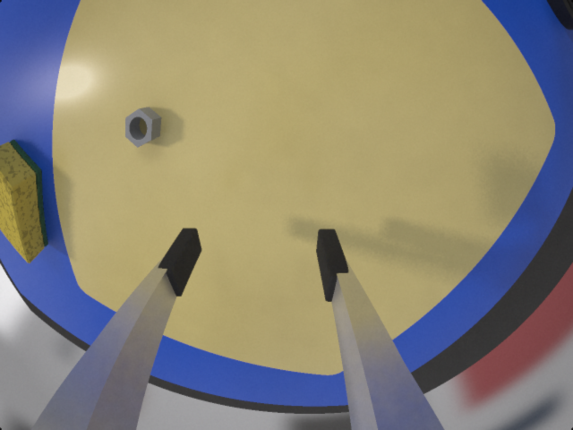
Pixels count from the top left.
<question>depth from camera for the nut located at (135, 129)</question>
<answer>0.084 m</answer>
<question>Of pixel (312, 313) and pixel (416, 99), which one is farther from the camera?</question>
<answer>pixel (312, 313)</answer>
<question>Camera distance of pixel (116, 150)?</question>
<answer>0.092 m</answer>
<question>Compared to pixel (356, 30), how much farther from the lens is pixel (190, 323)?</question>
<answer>0.103 m</answer>
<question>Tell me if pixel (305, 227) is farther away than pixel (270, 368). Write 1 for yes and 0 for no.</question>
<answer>0</answer>
